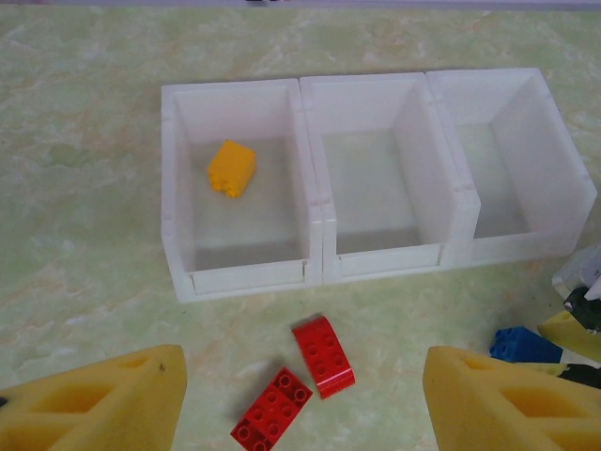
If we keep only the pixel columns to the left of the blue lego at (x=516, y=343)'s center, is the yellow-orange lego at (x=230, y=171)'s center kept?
Yes.
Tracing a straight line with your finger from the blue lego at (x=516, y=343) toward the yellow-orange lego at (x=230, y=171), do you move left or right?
Left.
